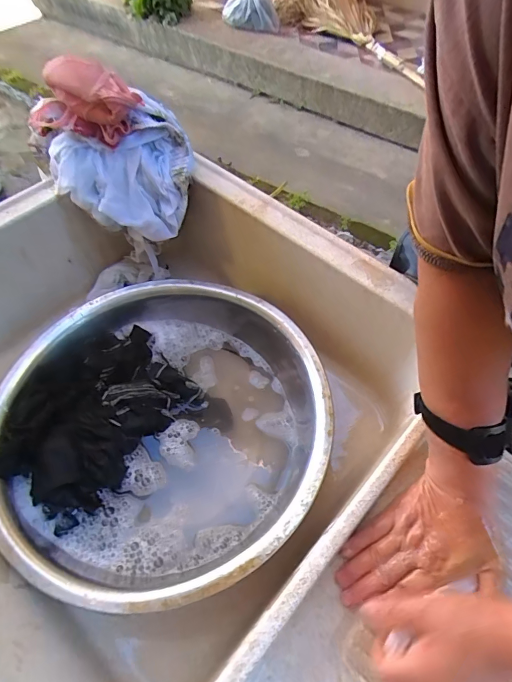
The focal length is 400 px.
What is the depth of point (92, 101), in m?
0.477
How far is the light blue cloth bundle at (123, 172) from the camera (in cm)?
54.9
